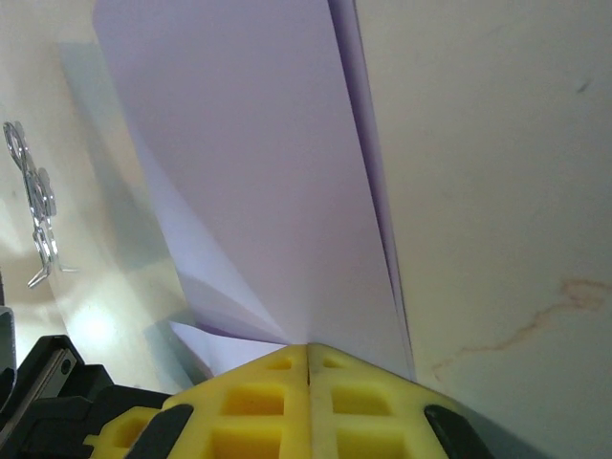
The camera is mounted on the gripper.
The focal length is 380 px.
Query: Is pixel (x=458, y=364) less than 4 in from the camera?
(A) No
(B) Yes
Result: B
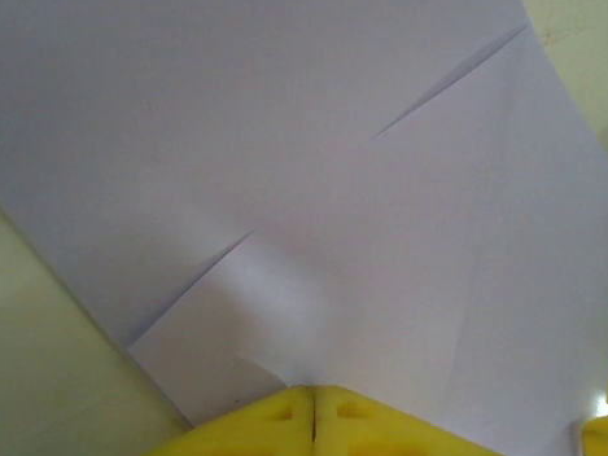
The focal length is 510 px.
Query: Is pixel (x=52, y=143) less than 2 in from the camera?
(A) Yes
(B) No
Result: B
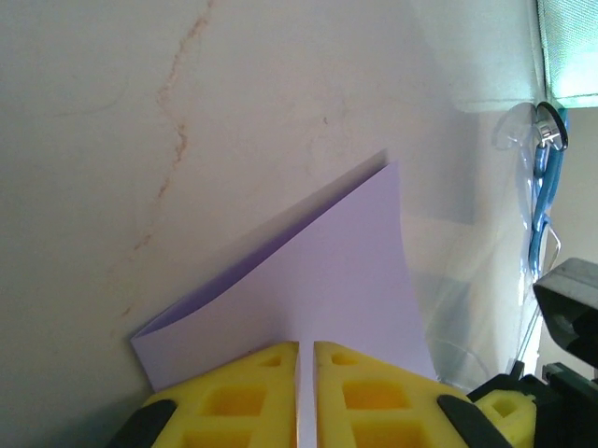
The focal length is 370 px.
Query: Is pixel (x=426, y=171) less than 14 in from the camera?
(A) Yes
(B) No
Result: A
